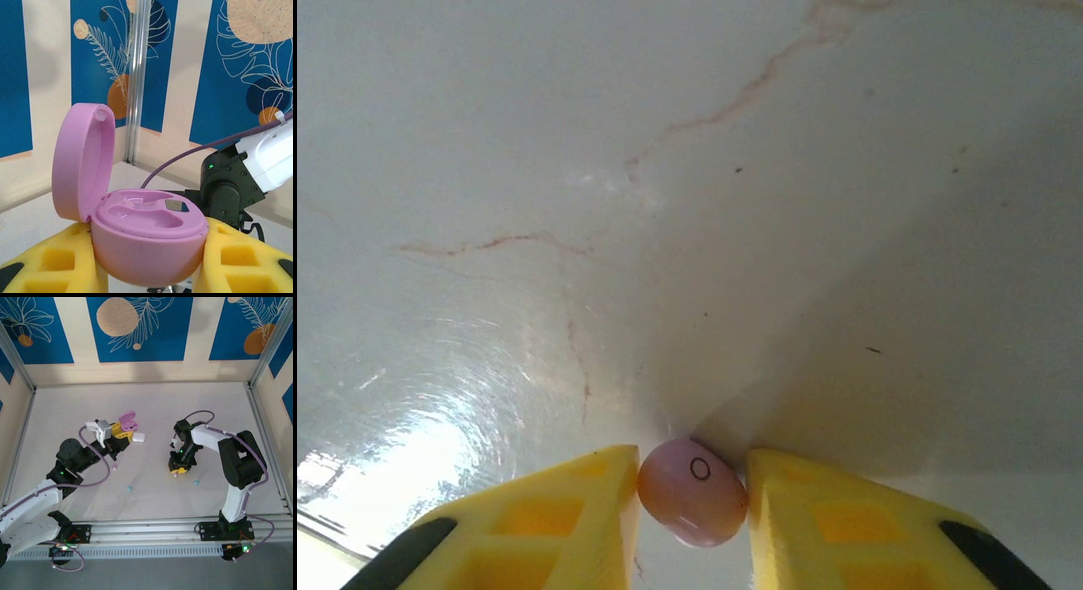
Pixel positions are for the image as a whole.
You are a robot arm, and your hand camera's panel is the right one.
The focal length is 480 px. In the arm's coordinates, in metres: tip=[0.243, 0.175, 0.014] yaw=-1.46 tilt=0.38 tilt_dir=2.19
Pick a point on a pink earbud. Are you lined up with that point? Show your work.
Pink earbud: pixel (692, 493)
Spot straight below the gripper: (694, 468)
Gap right in the image ≈ 0.002 m
Gap up in the image ≈ 0.002 m
Image right, in the arm's axes = (cos(yaw), sin(yaw)) = (cos(-1.46), sin(-1.46)) = (0.111, -0.994)
Image up, in the arm's axes = (-sin(yaw), cos(yaw)) = (0.994, 0.111)
Move = gap right · image right + gap up · image up = 0.002 · (0.111, -0.994) + 0.002 · (0.994, 0.111) = (0.002, -0.002) m
Goal = tip + move = (0.243, 0.175) + (0.002, -0.002) = (0.245, 0.173) m
Length of the move = √(0.002² + (-0.002)²) = 0.003 m
Lined up (within 0.02 m)? 0.003 < 0.02, so yes
